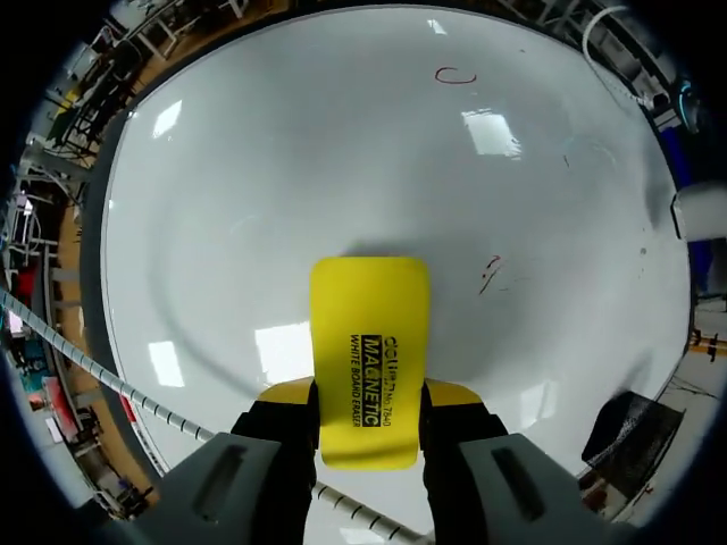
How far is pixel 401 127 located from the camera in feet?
0.42

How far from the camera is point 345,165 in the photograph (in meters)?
0.13

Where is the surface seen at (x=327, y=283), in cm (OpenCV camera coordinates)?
(-1.5, 0.2, 8.8)

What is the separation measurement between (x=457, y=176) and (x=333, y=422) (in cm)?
14.3

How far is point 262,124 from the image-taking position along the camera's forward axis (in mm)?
130

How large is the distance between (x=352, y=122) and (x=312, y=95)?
1.65 inches

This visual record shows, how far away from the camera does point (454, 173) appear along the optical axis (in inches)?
4.96

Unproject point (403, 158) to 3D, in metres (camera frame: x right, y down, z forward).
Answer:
(0.020, -0.070, 0.127)

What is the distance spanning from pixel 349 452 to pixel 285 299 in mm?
86

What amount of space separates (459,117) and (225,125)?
17.1 cm

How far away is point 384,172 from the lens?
0.416 ft

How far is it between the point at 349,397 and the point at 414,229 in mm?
89

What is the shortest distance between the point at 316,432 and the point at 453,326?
0.289 feet

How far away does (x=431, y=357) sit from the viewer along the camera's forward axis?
0.407 feet

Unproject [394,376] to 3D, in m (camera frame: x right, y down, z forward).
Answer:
(0.010, 0.038, 0.087)

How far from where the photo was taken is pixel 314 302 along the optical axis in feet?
0.29

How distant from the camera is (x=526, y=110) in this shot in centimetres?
12.5

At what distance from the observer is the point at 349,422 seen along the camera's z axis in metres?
0.09
